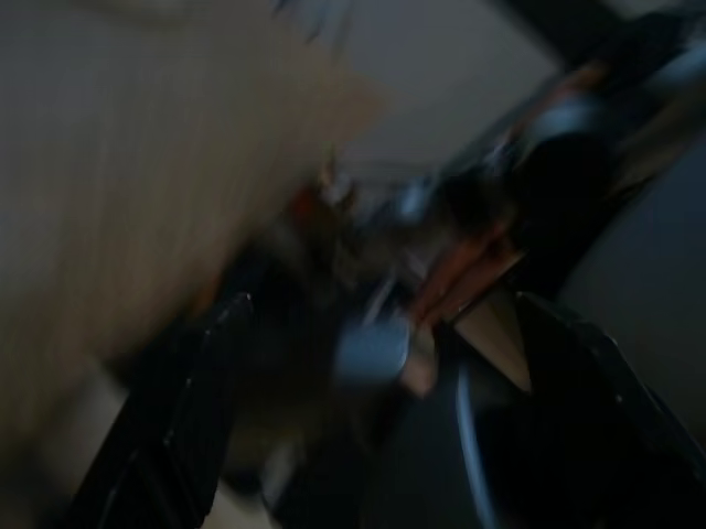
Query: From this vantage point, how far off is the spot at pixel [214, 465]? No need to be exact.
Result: roughly 8 cm
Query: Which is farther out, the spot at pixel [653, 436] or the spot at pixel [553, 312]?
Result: the spot at pixel [553, 312]
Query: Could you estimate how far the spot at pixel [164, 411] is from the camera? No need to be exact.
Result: roughly 7 cm
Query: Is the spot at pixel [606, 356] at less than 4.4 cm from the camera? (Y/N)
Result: N
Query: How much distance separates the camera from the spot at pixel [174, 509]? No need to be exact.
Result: roughly 7 cm
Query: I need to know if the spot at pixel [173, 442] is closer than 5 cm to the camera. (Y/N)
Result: N
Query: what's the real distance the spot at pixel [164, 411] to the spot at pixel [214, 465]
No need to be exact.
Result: roughly 2 cm
